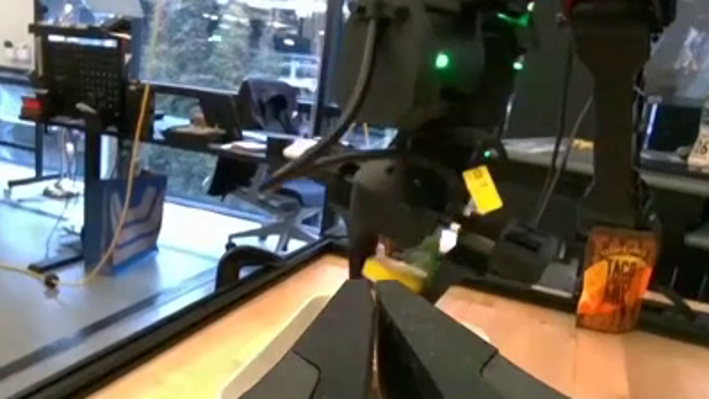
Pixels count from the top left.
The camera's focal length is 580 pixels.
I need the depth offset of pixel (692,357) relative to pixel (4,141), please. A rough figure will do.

-3520 millimeters

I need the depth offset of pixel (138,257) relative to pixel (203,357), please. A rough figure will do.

2599 millimeters

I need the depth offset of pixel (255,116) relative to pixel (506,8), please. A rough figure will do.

2555 millimeters

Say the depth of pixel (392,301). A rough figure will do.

95 millimeters

